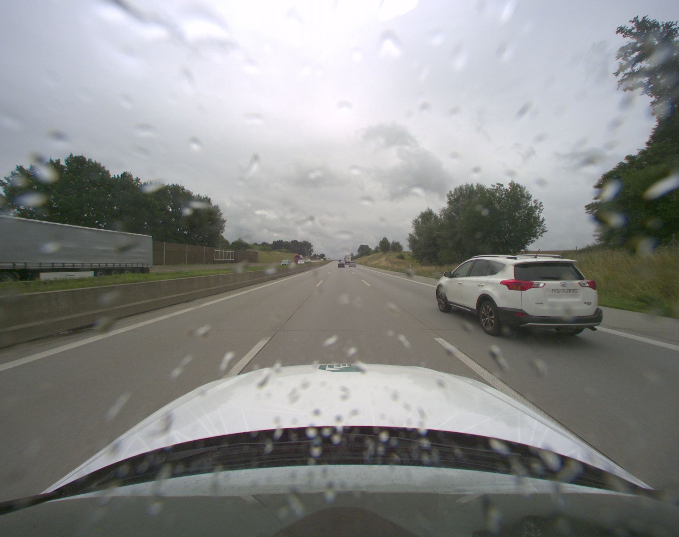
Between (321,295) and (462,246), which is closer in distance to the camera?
(321,295)

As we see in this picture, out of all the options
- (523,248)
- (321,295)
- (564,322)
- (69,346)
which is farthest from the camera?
(523,248)

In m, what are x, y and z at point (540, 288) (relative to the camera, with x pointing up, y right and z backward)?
(-0.31, 3.17, -4.32)

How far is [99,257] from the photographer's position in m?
20.5

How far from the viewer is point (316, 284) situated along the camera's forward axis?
63.9 ft

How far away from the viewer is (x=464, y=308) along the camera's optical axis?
692cm

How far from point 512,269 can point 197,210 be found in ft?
215

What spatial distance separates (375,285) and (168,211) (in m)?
52.4

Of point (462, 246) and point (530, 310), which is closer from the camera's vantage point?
point (530, 310)

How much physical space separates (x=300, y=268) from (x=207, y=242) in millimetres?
32710

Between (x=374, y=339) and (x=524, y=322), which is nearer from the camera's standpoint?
(x=524, y=322)

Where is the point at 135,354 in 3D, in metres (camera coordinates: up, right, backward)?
(-1.45, -3.50, -4.67)

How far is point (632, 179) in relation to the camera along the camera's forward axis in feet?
81.1

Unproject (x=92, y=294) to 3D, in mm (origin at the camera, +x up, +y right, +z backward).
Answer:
(-671, -6548, -7166)

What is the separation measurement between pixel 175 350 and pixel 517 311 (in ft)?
20.0

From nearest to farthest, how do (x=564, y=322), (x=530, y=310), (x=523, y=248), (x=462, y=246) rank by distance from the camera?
(x=564, y=322), (x=530, y=310), (x=523, y=248), (x=462, y=246)

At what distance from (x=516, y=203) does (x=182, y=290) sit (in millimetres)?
36375

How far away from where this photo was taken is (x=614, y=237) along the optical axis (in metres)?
27.1

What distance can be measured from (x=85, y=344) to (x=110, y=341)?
36 centimetres

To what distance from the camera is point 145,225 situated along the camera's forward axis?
42.8 metres

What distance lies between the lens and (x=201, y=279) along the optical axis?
12.8m

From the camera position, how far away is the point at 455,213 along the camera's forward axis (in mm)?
43426

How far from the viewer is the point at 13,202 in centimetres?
3221
